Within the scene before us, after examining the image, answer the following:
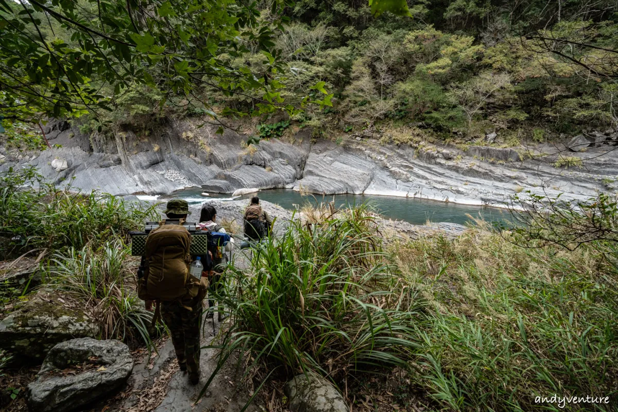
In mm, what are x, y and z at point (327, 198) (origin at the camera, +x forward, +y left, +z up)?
(14023, -984, 418)

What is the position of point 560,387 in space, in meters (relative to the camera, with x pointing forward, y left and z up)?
(1.44, -1.35, -0.97)

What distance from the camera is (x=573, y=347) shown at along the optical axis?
61.9 inches

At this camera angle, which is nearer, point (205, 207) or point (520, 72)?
point (205, 207)

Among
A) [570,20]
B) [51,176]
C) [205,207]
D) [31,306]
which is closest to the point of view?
[570,20]

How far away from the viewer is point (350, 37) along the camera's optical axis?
19.0 meters

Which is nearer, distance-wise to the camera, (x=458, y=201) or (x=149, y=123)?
(x=458, y=201)

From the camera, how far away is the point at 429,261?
3643 mm

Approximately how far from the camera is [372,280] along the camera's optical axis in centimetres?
227

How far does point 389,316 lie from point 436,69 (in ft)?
53.5

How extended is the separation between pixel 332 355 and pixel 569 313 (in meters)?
1.61

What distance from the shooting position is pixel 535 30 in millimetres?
1657

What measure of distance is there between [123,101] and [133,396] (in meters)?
18.3

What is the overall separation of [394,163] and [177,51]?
14.6m

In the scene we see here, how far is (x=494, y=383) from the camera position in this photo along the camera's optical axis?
1543mm

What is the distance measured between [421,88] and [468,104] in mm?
2693

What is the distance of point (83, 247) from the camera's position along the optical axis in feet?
9.34

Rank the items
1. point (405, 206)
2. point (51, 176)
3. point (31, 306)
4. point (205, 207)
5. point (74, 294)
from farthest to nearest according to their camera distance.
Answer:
point (51, 176) → point (405, 206) → point (205, 207) → point (74, 294) → point (31, 306)

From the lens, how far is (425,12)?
53.8 ft

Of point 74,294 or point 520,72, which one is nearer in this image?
point 74,294

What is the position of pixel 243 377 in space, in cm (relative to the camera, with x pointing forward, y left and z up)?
(178, 44, -114)

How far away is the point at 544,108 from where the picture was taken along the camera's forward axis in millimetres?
11805

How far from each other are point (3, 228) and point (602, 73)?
530cm
